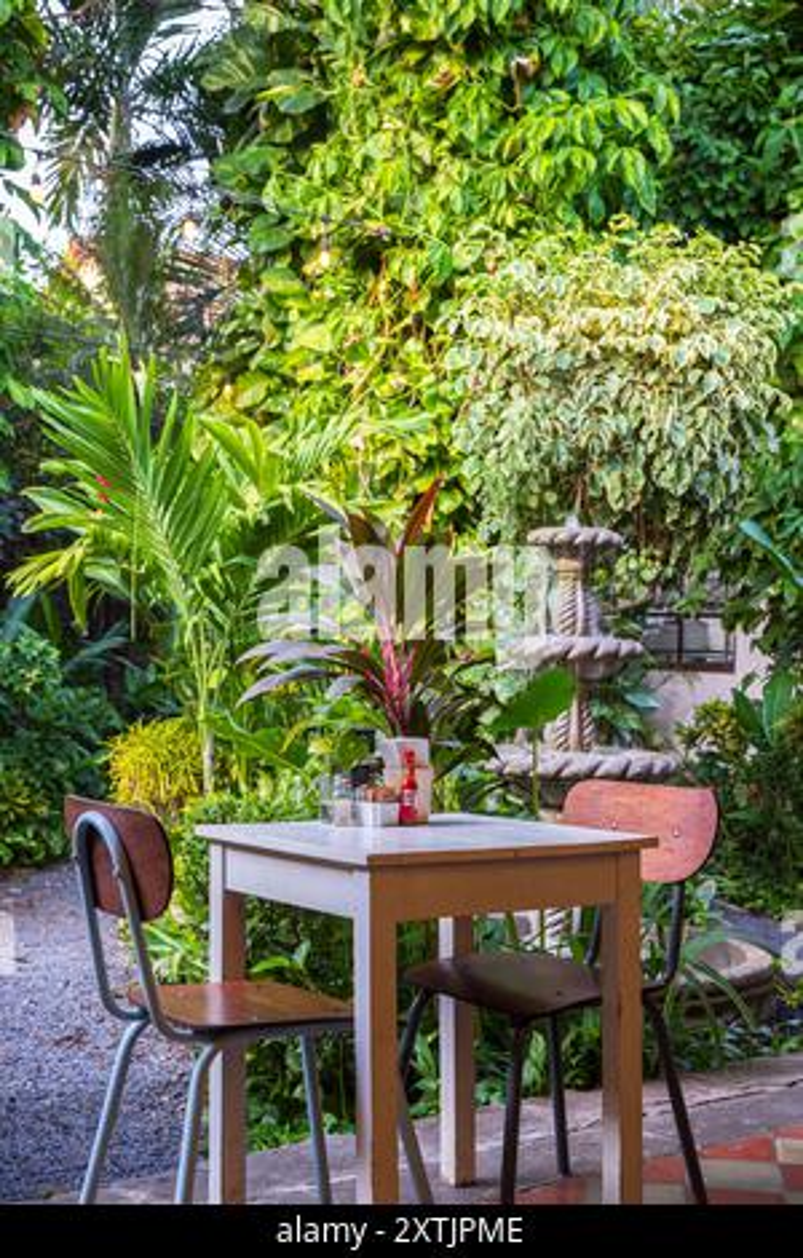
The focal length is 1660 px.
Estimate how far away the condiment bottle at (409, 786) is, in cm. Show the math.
Edge pixels: (408, 749), (408, 824)
Actual size ≈ 13.8 cm
Size in the image = 824 − 749 = 75 px
Depth = focal length × actual size / size in the image = 1660 × 13.8 / 75 = 305.4 cm
